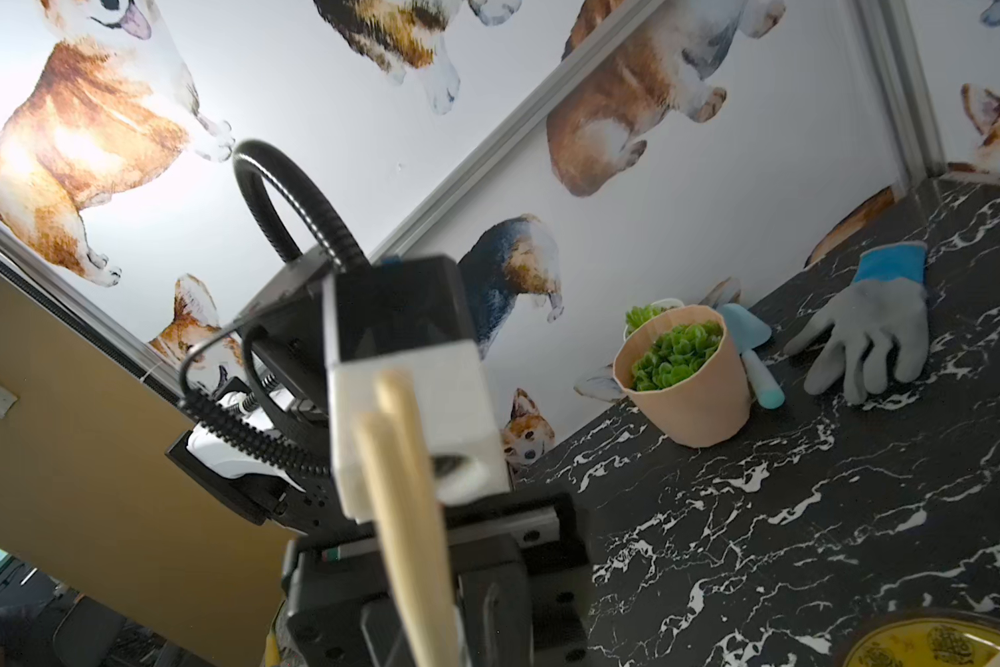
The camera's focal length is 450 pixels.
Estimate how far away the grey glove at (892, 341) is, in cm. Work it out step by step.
True size ≈ 12.2 cm
Edges: (838, 294), (922, 367)
Size in the image = √((922 - 838)² + (367 - 294)²) = 111 px
Distance from the camera = focal length × true size / size in the image = 450 × 12.2 / 111 = 49.5 cm
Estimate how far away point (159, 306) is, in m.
0.659
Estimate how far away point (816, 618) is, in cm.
38.0
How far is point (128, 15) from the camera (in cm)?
51.3
